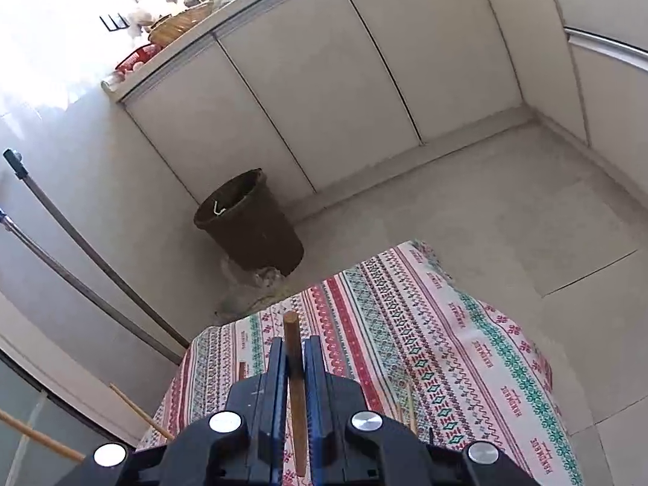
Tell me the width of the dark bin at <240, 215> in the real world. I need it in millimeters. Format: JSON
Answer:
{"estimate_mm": 214}
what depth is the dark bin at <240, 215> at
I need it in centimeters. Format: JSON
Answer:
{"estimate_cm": 103.3}
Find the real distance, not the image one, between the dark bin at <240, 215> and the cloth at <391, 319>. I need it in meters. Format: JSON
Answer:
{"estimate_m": 0.651}
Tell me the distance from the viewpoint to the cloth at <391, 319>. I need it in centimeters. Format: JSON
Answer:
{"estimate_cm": 48.2}
